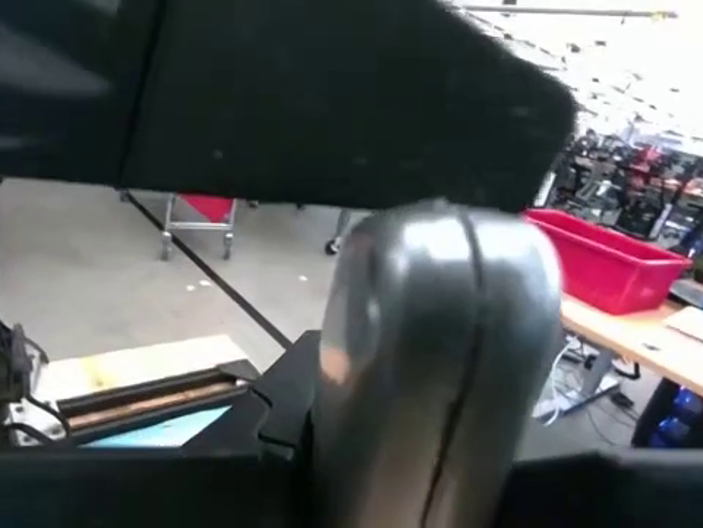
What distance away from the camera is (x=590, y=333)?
4.806 ft

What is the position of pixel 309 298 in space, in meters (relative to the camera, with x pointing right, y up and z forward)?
(-0.256, -0.206, 2.826)

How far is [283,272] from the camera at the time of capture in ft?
10.188

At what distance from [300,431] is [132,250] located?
3.062m

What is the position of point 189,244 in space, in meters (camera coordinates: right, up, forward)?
(-1.097, 0.133, 3.117)

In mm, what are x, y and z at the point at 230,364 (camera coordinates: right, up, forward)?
(-203, -167, 774)

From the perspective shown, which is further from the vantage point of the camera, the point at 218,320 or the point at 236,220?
the point at 236,220

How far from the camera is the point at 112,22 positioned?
0.157ft

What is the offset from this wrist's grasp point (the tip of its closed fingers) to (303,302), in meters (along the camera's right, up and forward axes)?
(-0.283, -0.207, 2.636)

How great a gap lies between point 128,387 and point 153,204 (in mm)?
3269

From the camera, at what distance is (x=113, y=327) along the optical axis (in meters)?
2.016

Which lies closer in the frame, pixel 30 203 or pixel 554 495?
pixel 554 495

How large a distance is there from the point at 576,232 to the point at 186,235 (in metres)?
2.419

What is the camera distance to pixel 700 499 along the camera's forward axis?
0.124ft

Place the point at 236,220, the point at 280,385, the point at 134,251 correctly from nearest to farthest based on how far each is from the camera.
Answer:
the point at 280,385, the point at 134,251, the point at 236,220

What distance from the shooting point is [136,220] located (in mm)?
3271

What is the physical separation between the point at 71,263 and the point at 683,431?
3.016 meters

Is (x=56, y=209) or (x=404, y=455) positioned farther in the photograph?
(x=56, y=209)

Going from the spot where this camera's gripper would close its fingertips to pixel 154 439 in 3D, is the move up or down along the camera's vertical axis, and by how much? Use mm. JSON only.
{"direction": "down", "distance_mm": 213}

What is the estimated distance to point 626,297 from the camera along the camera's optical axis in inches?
63.45

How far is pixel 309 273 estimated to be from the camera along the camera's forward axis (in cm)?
318.9

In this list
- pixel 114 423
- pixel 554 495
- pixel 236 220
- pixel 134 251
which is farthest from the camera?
pixel 236 220

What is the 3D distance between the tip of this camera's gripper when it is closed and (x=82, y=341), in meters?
2.119

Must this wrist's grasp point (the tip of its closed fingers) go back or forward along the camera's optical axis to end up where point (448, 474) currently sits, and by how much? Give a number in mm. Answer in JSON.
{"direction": "back", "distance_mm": 48}

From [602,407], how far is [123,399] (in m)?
2.542

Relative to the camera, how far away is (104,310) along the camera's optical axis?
2.130 metres

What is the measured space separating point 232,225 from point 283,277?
0.510 metres
